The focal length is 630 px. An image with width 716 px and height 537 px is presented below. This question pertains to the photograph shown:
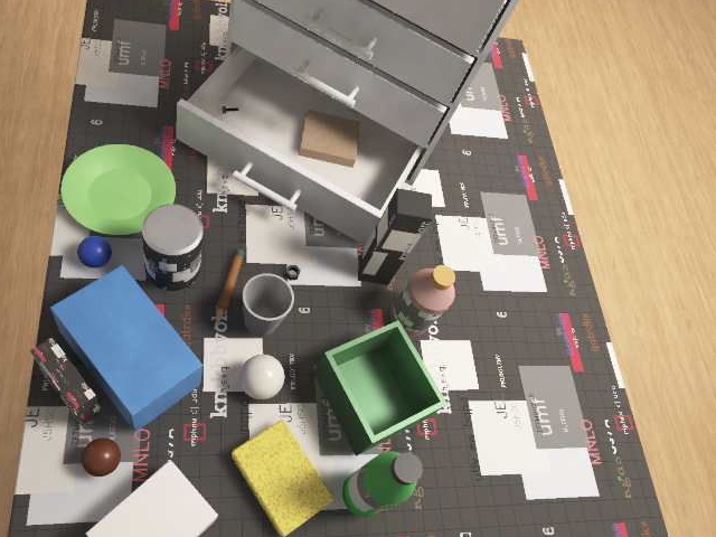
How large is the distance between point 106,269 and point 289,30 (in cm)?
41.7

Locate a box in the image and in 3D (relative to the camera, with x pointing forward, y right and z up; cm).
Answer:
(128, 347), at (71.4, -26.5, -9.1)

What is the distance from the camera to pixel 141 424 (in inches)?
29.10

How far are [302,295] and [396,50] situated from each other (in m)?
0.356

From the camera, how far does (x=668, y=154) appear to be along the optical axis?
2.615 m

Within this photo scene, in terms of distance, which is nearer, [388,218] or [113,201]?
[388,218]

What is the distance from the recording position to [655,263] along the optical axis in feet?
7.611

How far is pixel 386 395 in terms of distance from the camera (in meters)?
0.853

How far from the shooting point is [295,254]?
36.25 inches

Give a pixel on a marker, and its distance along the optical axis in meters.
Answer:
(228, 285), 0.855 meters

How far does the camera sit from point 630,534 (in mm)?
856

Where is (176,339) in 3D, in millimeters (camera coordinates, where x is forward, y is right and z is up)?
(733, -215, -84)

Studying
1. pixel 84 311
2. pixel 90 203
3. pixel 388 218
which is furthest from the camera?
pixel 90 203

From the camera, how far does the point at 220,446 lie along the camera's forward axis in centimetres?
76.8

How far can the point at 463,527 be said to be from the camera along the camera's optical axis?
801 mm

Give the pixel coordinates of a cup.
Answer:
(266, 303)

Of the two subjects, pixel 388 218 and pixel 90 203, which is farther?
pixel 90 203

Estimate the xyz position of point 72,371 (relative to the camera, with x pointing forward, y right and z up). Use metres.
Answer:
(0.692, -0.321, -0.116)

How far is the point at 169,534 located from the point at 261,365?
213 millimetres

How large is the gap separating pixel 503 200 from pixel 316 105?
35.4cm
